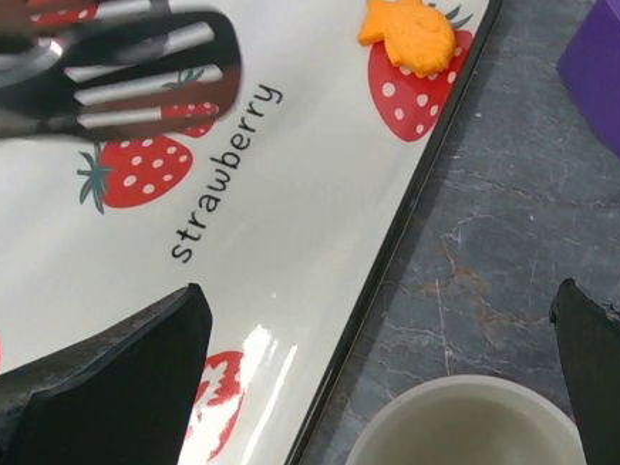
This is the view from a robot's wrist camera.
**Question:** Camera-to-point [454, 447] range? Give it in mm.
**Answer:** around 252 millimetres

**Question:** what is distance of point [148, 451] to the camera
Give it in mm.
**Answer:** around 117 millimetres

**Question:** Give me the range from the camera to point [312, 171]. Give it in mm.
**Answer:** around 327 millimetres

**Question:** What distance separates point [76, 158] from the camera? Give it in mm.
**Answer:** around 360 millimetres

**Question:** 600 millimetres — is point [425, 118] closer than that to the camera?
**Answer:** yep

**Question:** What distance separates point [396, 299] from the camera? Give it in mm.
**Answer:** around 301 millimetres

**Question:** i need the depth for point [528, 322]
Give it in mm.
**Answer:** around 284 millimetres

